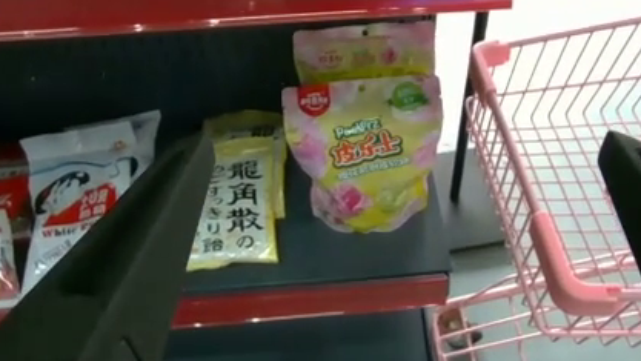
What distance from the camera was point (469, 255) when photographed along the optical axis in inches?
44.67

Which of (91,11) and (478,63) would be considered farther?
(478,63)

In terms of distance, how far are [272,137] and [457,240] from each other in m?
0.623

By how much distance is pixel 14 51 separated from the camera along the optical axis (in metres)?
0.682

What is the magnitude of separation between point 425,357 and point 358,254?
39.1 cm

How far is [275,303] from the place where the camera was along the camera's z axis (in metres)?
0.604

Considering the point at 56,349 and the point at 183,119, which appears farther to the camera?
the point at 183,119

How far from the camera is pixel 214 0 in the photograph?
28.3 cm

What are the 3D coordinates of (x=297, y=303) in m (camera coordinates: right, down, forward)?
(-0.026, 0.144, 0.603)

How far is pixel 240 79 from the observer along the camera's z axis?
0.719m

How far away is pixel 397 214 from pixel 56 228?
41.0 cm

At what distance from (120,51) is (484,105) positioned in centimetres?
47.5

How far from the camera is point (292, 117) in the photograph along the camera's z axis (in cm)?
53.4

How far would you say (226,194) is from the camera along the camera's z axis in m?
0.651

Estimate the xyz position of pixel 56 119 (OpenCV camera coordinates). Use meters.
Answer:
(-0.385, -0.091, 0.775)

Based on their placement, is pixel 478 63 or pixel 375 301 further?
pixel 375 301

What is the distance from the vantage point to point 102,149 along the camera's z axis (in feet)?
2.278

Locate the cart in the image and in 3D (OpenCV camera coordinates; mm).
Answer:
(580, 294), at (178, 78, 336)
